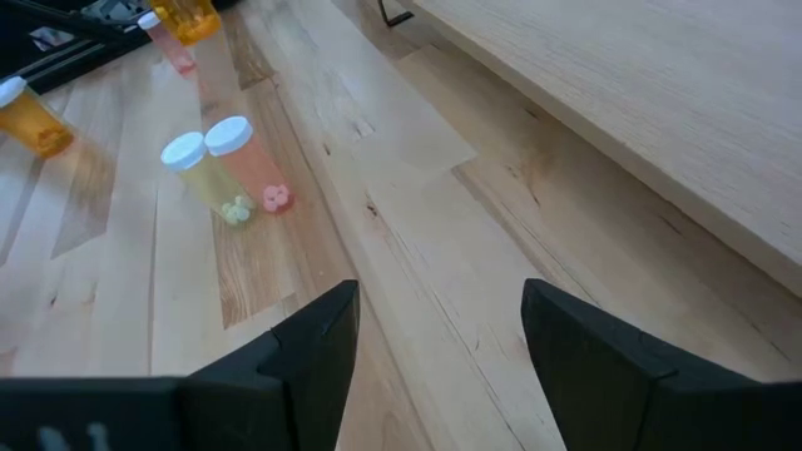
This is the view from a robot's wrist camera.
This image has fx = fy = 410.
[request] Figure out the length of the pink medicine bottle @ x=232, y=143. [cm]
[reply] 6.3cm
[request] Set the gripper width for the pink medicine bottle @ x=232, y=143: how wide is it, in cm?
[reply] 2.2cm
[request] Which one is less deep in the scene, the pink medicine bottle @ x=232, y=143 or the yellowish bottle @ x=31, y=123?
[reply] The pink medicine bottle
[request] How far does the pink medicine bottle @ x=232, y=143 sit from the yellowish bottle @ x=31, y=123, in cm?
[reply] 35.0cm
